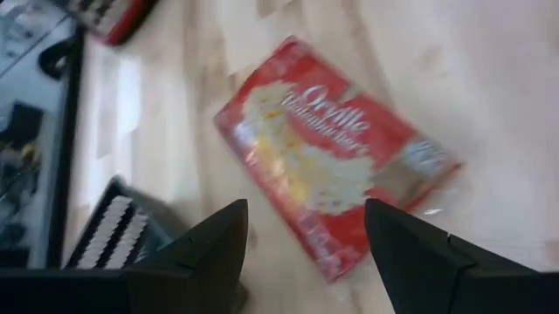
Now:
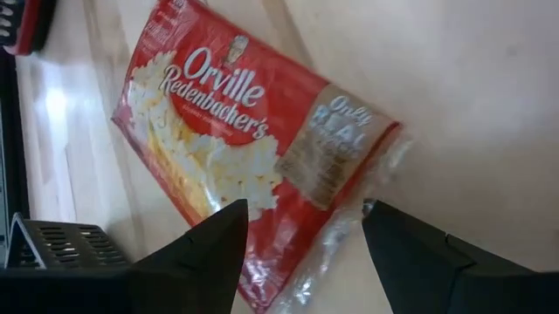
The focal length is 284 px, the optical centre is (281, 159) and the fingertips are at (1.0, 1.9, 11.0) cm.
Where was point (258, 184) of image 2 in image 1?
[352, 187]
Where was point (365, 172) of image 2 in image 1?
[433, 191]
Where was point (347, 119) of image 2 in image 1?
[429, 155]
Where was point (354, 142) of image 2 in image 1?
[431, 171]
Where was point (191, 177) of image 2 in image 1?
[295, 173]
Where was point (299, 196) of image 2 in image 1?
[385, 199]
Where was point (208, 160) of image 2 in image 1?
[313, 164]
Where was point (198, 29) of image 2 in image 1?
[315, 72]
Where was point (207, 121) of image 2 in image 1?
[317, 137]
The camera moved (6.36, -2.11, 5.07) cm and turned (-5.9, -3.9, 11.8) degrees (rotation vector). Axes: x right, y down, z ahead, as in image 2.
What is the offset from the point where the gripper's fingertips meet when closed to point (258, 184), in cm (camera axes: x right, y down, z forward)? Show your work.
In image 1: (352, 187)
Lens distortion: small
With the camera's turn undone = (352, 187) rotated by (5.9, 3.9, -11.8) degrees = (374, 141)
Shift in x = 374 − 258 = 116 px
Pixels from centre = 374 − 281 = 93 px
Depth = (focal length × move right − pixels from centre × move ahead) / shift = (284 × 6.36 − 93 × 5.07) / 116 = (1806.24 − 471.51) / 116 = 1334.73 / 116 = 11.5 cm
Right of the camera = (x − centre x) × depth / focal length = (258 − 281) × 11.5 / 284 = -0.9 cm
Down from the camera = (y − centre y) × depth / focal length = (184 − 159) × 11.5 / 284 = 1.0 cm
From the fingertips = (right, down, depth) − fingertips = (-0.9, 1.0, 11.5) − (1.0, 1.9, 11.0) = (-1.9, -0.9, 0.5) cm
Between the fingers? maybe
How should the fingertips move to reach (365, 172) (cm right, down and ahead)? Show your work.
In image 1: (433, 191)
Lens distortion: small
With the camera's turn undone = (433, 191) rotated by (5.9, 3.9, -11.8) degrees = (459, 128)
Shift in x = 459 − 365 = 94 px
Pixels from centre = 459 − 281 = 178 px
Depth = (focal length × move right − pixels from centre × move ahead) / shift = (284 × 6.36 − 178 × 5.07) / 94 = (1806.24 − 902.46) / 94 = 903.78 / 94 = 9.6 cm
Right of the camera = (x − centre x) × depth / focal length = (365 − 281) × 9.6 / 284 = 2.8 cm
Down from the camera = (y − centre y) × depth / focal length = (172 − 159) × 9.6 / 284 = 0.4 cm
From the fingertips = (right, down, depth) − fingertips = (2.8, 0.4, 9.6) − (1.0, 1.9, 11.0) = (1.8, -1.5, -1.4) cm
Between the fingers? no
